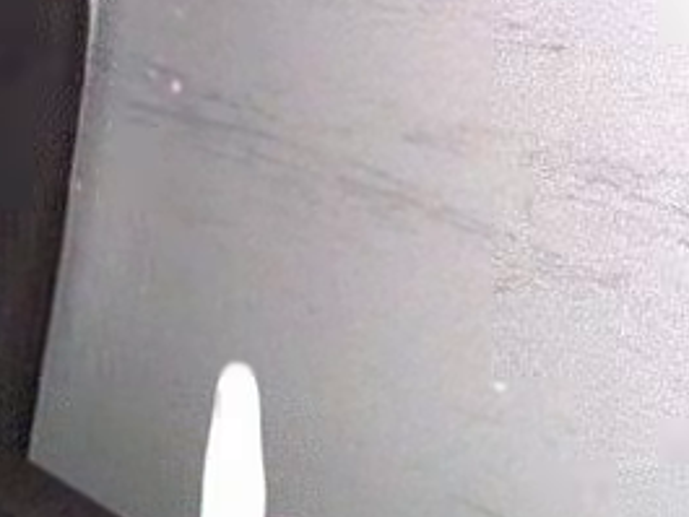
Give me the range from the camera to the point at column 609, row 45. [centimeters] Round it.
The point at column 609, row 45 sits about 69 centimeters away.
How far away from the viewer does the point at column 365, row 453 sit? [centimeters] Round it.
The point at column 365, row 453 sits about 81 centimeters away.
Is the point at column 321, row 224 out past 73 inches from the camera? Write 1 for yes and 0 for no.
0
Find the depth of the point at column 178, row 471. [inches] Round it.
Maybe 35 inches.
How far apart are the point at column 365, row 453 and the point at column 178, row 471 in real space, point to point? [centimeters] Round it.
Roughly 18 centimeters in a straight line.
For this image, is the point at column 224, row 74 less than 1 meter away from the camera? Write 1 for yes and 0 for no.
1
